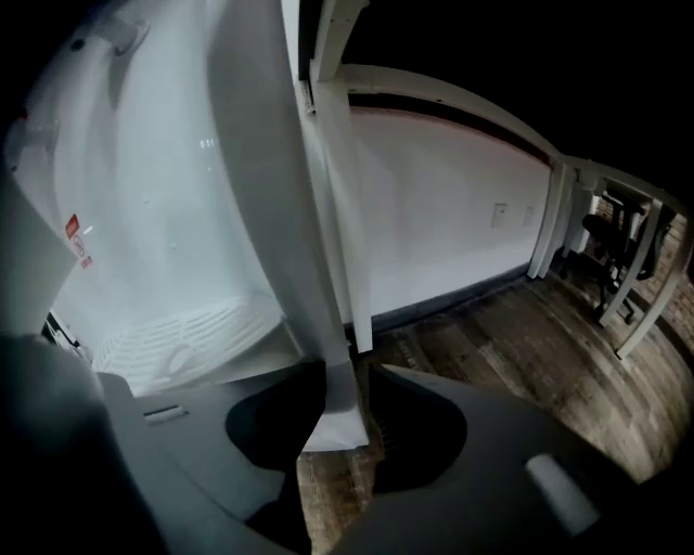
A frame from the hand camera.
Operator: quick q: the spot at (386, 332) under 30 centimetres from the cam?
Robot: no
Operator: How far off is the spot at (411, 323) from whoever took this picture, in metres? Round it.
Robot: The depth is 0.64 metres.
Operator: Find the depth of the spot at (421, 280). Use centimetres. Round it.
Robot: Estimated at 53 centimetres.
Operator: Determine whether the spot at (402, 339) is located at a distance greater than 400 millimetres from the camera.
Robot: yes
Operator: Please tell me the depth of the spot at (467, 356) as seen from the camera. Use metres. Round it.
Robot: I'd say 0.47 metres.
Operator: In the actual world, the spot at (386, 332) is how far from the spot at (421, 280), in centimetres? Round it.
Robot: 25 centimetres or so.
